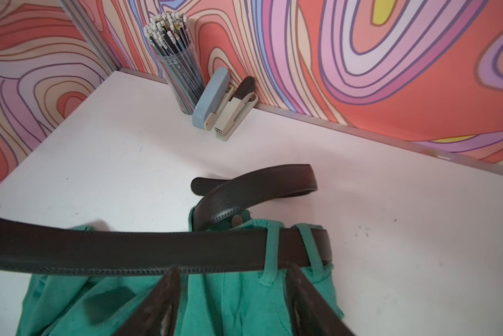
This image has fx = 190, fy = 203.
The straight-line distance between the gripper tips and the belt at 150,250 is 104 mm.
